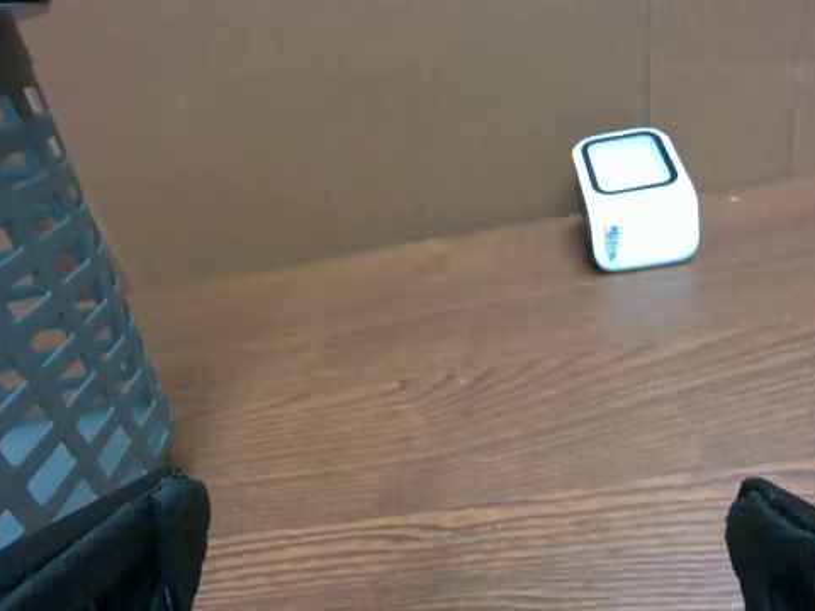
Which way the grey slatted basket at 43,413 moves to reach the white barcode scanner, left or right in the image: right.
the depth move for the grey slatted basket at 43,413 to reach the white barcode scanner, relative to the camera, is farther
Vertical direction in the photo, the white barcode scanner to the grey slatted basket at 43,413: down.
